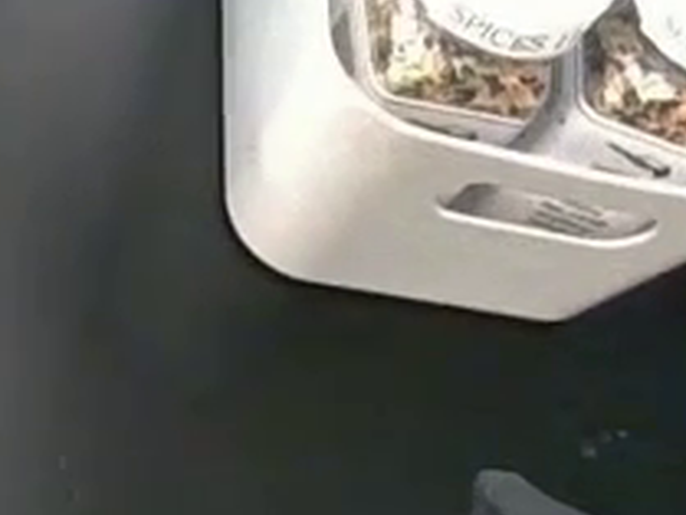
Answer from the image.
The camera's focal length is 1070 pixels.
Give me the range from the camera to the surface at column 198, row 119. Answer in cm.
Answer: About 33.3 cm
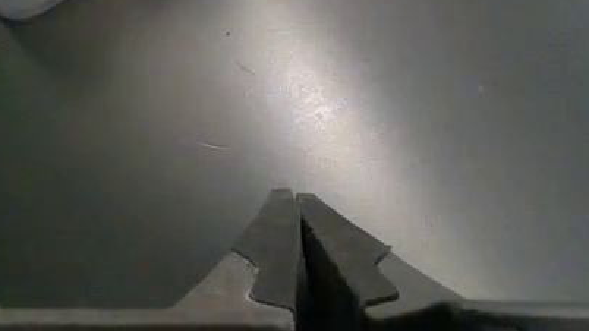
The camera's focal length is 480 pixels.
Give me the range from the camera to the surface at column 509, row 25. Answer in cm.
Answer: About 22.7 cm
